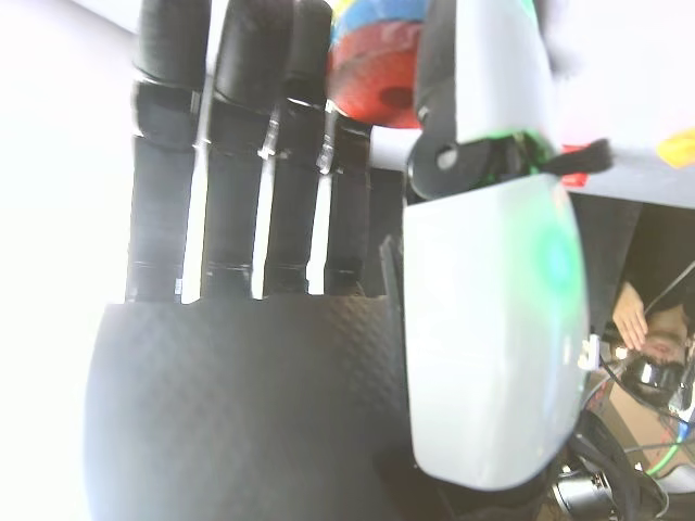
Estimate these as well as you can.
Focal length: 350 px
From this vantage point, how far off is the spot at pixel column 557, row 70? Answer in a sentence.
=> The distance between the lens and the spot at pixel column 557, row 70 is 20.5 cm.
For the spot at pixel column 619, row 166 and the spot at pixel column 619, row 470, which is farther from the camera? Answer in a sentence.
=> Comparing the spot at pixel column 619, row 166 with the spot at pixel column 619, row 470, the object at greater depth is the spot at pixel column 619, row 166.
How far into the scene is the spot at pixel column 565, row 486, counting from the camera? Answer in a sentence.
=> The distance between the lens and the spot at pixel column 565, row 486 is 33.9 cm.
